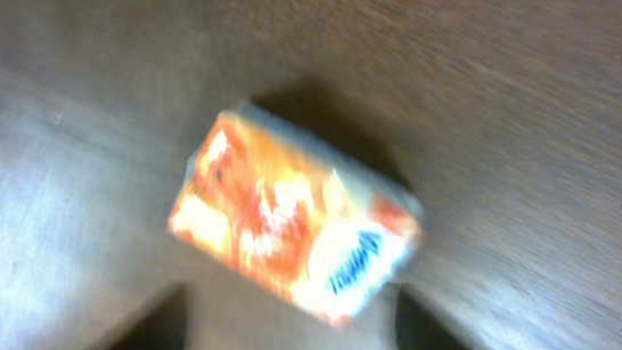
Measured from the camera, is the spot at pixel (202, 19) farther than the spot at pixel (62, 239)? no
Measured from the camera, is the spot at pixel (600, 210) farther than the spot at pixel (68, 133)? no
Measured from the camera, is the spot at pixel (496, 203) farther than the spot at pixel (369, 349)? no
distance the desk at (520, 98) and the orange packet at (297, 230) roughly 0.084 m
Tell me the distance between the camera and the orange packet at (297, 230). roughly 0.119 m
From where this photo was taken, how far away is the desk at (520, 98)? roughly 0.123 m
Guess how far the spot at pixel (108, 2) is from the lens. roughly 0.132 m
What's the distance between the spot at pixel (62, 239) and the spot at pixel (600, 210)? roughly 0.226 m
